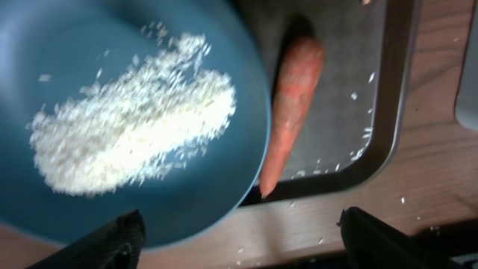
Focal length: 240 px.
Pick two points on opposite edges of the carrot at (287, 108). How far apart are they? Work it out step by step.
Real size ≈ 12.0 cm
Opposite edges: (260, 190), (311, 38)
Size in the image = sqrt((311 - 260)^2 + (190 - 38)^2) = 160 px
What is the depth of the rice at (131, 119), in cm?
18.0
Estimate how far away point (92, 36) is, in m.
0.152
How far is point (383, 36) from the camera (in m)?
0.165
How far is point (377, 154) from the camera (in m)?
0.200
